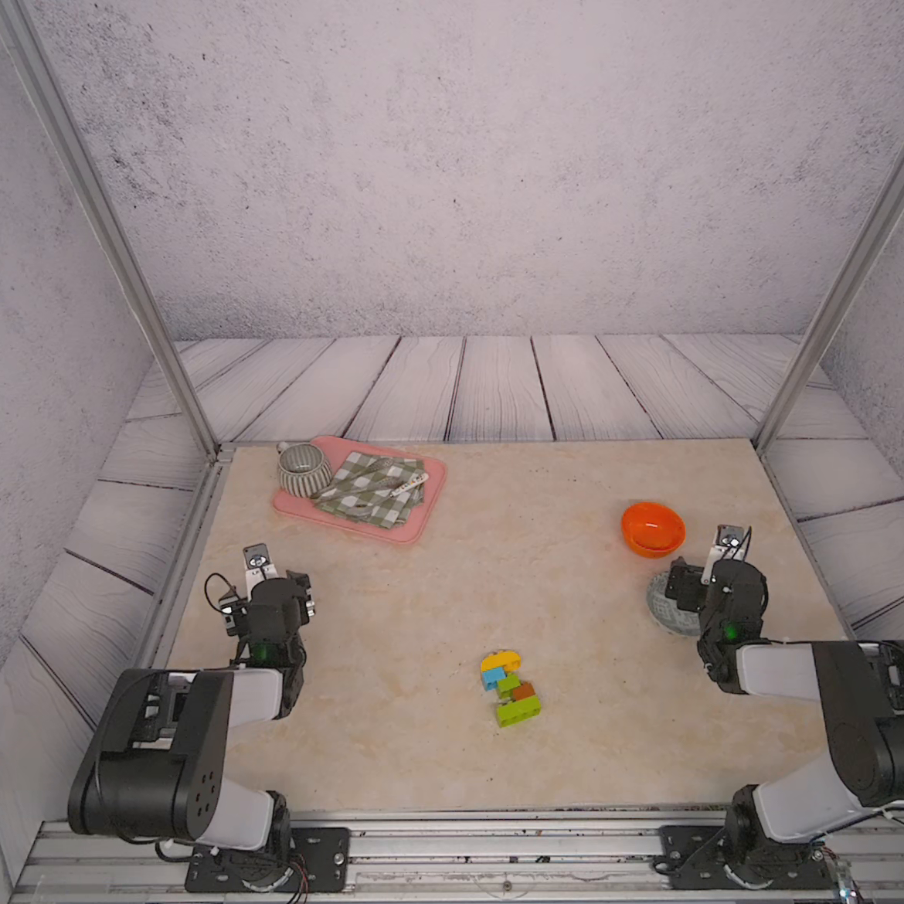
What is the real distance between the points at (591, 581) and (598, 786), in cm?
33.1
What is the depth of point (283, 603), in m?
0.725
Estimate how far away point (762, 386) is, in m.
1.172
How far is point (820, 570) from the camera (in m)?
1.085
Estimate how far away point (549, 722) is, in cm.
86.7
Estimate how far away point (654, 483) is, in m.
1.180
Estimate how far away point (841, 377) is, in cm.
103.2
